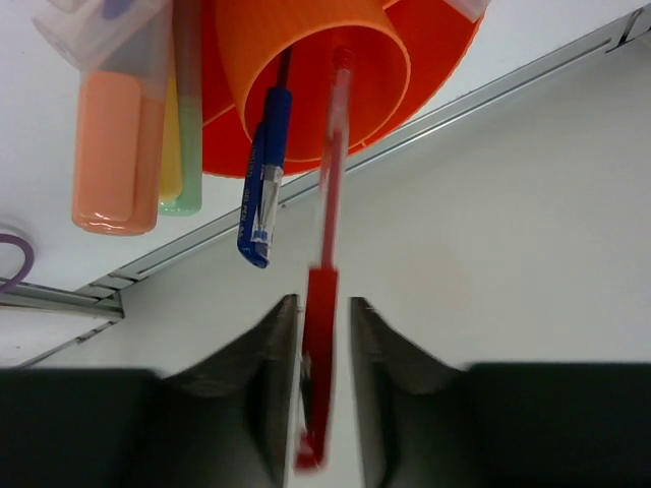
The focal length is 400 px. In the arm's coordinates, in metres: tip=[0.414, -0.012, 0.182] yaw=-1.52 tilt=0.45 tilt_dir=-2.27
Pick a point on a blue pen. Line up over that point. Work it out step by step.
Blue pen: at (265, 170)
Spot straight below the gripper: (215, 6)
Error right in the picture ≈ -0.005 m (as if seen from straight overhead; perspective puts the point's pixel right of the landing spot)
Error up in the picture ≈ 0.026 m (as if seen from straight overhead; perspective puts the point's pixel below the landing spot)
Picture right, in the arm's axes = (cos(yaw), sin(yaw)) = (cos(-1.52), sin(-1.52)) = (0.051, -0.999)
Picture up, in the arm's axes = (-sin(yaw), cos(yaw)) = (0.999, 0.051)
Move = error right × picture right + error up × picture up = -0.005 × (0.051, -0.999) + 0.026 × (0.999, 0.051) = (0.026, 0.006) m
Target = tip + move = (0.414, -0.012) + (0.026, 0.006) = (0.440, -0.006) m
Distance to move = √(0.026² + 0.006²) = 0.027 m
Lined up already (within 0.02 m)? 0.027 ≥ 0.02, so no
